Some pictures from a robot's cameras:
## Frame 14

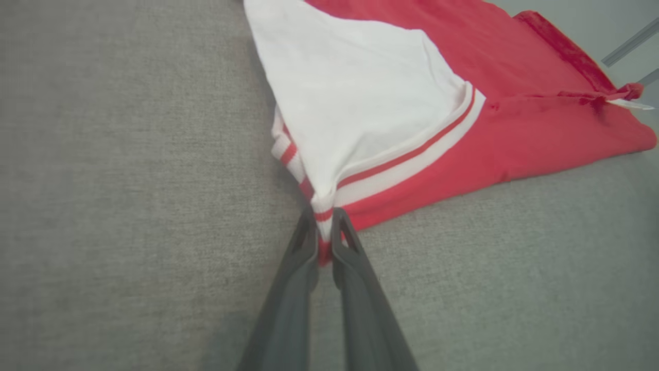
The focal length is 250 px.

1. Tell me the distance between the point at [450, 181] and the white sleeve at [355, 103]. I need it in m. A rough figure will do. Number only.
0.07
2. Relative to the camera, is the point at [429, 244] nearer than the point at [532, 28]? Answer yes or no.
yes
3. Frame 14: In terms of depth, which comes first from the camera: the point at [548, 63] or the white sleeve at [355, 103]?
white sleeve at [355, 103]
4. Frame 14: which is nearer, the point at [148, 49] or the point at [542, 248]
point at [148, 49]
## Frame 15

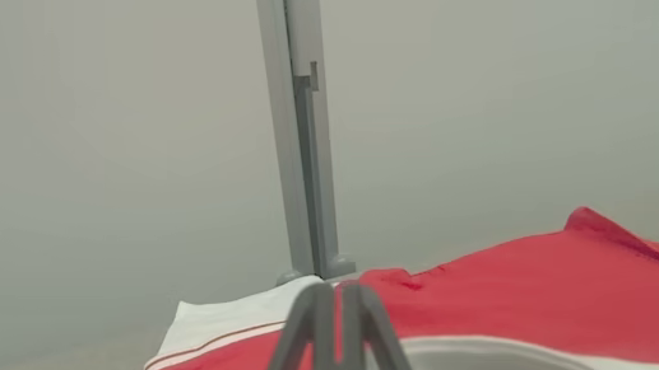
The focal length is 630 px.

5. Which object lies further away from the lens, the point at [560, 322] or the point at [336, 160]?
point at [336, 160]
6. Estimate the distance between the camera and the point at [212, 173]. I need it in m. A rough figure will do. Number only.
0.74
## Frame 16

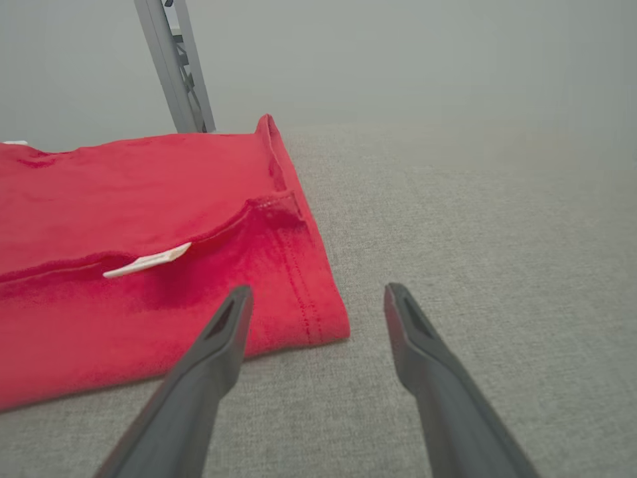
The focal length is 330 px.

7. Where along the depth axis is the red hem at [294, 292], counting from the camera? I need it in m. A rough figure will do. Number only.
0.14
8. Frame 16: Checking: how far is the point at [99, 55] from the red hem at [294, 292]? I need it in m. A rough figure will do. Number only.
0.59
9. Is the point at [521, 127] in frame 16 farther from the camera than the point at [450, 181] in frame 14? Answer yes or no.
yes
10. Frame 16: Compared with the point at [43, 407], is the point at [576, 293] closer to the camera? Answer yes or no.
no
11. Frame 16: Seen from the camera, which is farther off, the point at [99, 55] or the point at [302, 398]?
point at [99, 55]
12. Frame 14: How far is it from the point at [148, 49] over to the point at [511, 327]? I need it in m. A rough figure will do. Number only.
0.23
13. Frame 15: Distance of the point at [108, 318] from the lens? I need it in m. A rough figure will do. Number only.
0.74
